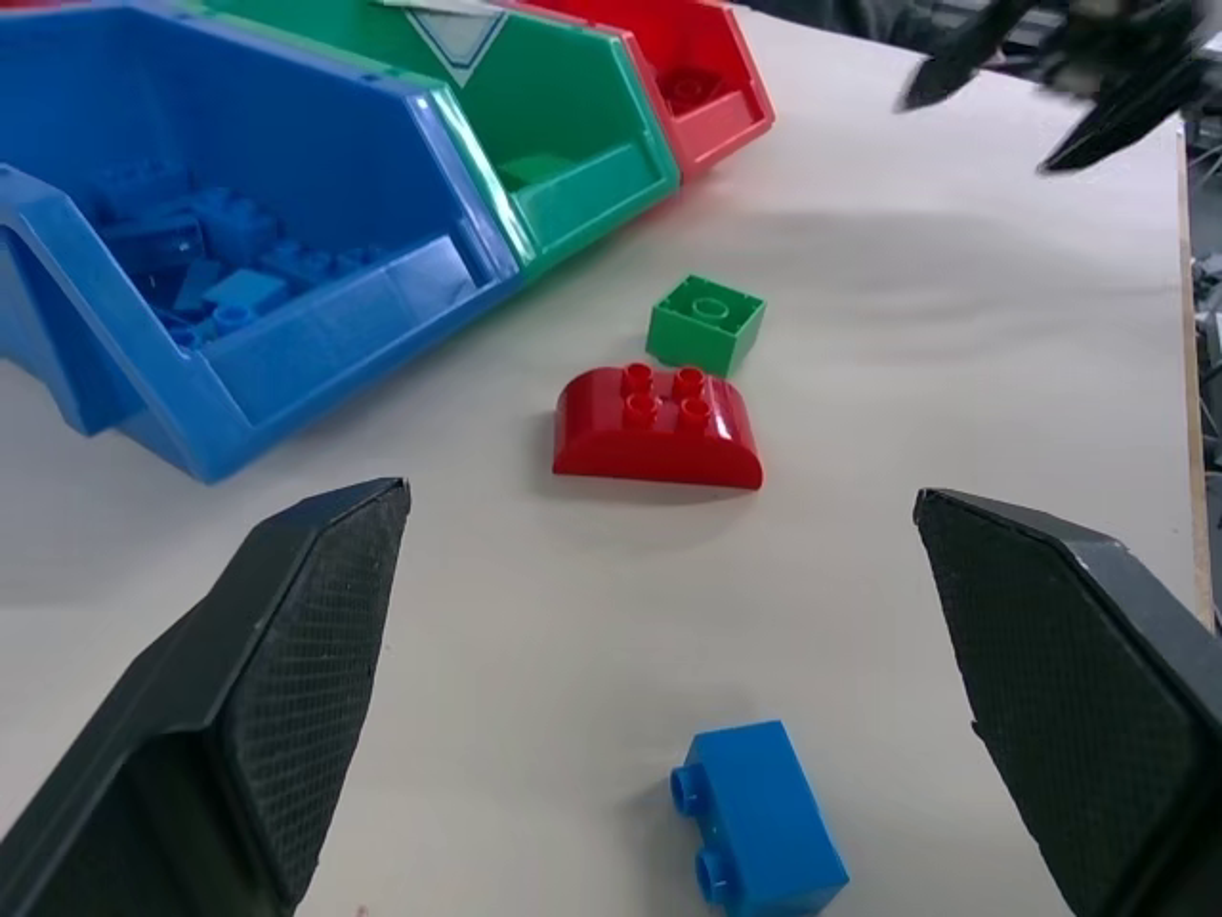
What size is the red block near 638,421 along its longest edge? At full length, the red block near 638,421 measures close to 5.9 centimetres.
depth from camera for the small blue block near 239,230 The estimated depth of the small blue block near 239,230 from the camera is 26.6 centimetres.
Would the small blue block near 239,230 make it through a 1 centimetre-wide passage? no
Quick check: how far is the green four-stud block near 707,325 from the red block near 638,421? The green four-stud block near 707,325 and the red block near 638,421 are 6.2 centimetres apart.
